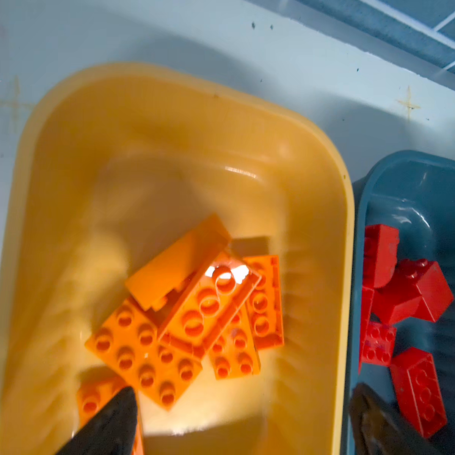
Operator: How far across, left or right, is the yellow tub located at [65, 157] from the jaws? Tell me briefly.
Robot: 85 mm left, approximately.
Operator: How far across, left or right, is the orange brick located at [179, 262] from the jaws? Tell me briefly.
Robot: 36 mm left, approximately.
Operator: What is the remaining forward travel for the fingers to reach the orange brick located at [179, 262]? Tell me briefly.
Robot: Roughly 69 mm ahead of the tips.
Operator: For the gripper to line up with the yellow tub located at [65, 157], what vertical move in the gripper frame is needed? Answer in a sentence.
Robot: Offset is 68 mm up.
Operator: Tell me whether the jaws would still fall short of the yellow tub located at [65, 157] once pushed 100 mm along their axis. (Y/N)
Robot: N
Operator: Vertically, in the tool's frame, how far is it from the tool tip's line to the orange brick located at [179, 262]? Tell me briefly.
Robot: Looks like 12 mm up.
